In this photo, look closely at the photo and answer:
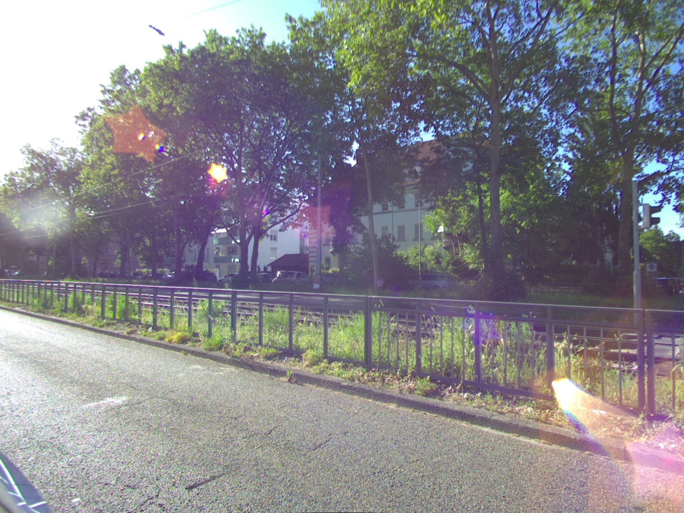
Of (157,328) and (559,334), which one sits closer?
(157,328)

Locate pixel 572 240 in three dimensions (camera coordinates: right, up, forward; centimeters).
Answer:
(2067, 145, 3824)

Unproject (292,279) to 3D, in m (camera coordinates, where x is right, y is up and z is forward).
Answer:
(-4.62, -2.06, 39.55)

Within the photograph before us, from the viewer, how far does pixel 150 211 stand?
50369mm

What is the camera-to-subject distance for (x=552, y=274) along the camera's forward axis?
37.5m

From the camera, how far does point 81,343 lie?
872 cm

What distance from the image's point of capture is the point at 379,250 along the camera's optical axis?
28.8 metres

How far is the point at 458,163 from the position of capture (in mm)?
22653

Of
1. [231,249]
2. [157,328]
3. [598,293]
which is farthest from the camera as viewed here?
[231,249]

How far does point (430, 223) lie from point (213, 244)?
44613 millimetres

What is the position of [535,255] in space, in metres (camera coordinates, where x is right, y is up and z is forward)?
(17.86, 0.13, 39.25)

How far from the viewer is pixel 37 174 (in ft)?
177

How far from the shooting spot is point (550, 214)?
35.2m

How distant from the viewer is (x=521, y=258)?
4268 centimetres

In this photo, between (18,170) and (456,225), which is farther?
(18,170)

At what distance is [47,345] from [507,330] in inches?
419

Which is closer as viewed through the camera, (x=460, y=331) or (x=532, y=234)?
(x=460, y=331)

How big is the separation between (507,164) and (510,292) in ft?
20.5

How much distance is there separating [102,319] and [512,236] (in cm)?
3182

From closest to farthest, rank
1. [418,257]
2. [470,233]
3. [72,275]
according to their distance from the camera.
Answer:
[470,233] < [418,257] < [72,275]

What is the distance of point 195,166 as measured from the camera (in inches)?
1065

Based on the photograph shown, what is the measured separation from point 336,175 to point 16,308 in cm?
2177

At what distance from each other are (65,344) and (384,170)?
2563 centimetres
